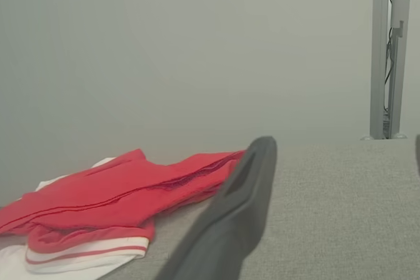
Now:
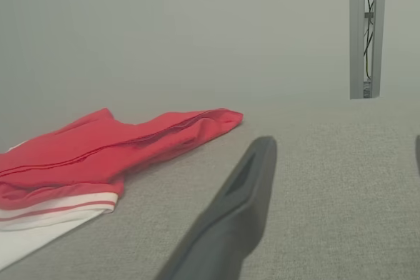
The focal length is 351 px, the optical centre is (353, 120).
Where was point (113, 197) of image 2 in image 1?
[145, 242]
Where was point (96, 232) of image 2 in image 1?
[128, 279]
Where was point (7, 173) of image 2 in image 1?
[42, 214]
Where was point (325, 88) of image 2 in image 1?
[345, 124]
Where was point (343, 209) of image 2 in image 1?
[373, 264]
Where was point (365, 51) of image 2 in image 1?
[386, 82]
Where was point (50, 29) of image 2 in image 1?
[83, 61]
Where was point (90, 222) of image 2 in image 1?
[122, 268]
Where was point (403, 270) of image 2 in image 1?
out of view
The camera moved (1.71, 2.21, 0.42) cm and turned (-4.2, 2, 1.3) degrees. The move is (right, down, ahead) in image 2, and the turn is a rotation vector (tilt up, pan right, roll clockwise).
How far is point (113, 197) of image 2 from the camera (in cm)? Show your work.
In image 1: (145, 242)
Lens distortion: too large to triangulate
Depth by eye ~ 29.7 cm
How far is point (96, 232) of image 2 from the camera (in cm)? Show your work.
In image 1: (128, 279)
Lens distortion: too large to triangulate
Depth by eye ~ 27.0 cm
